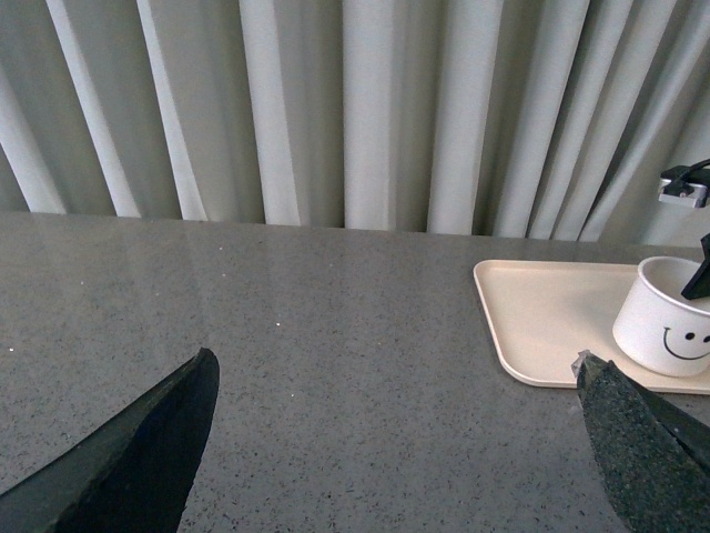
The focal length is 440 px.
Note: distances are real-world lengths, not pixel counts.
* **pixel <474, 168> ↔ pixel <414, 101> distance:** 0.126 m
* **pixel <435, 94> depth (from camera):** 0.614 m
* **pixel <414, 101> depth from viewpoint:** 0.613 m
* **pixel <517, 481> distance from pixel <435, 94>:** 0.493 m
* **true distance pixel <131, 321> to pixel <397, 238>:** 0.383 m
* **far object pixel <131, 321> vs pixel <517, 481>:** Pixel <131, 321>
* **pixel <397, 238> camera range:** 0.681 m
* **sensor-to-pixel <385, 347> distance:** 0.461 m
